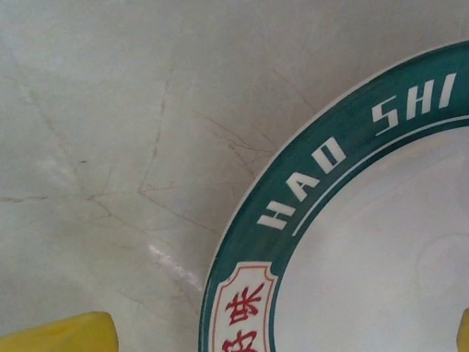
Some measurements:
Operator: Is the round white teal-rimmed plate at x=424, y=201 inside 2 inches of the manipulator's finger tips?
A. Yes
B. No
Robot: B.
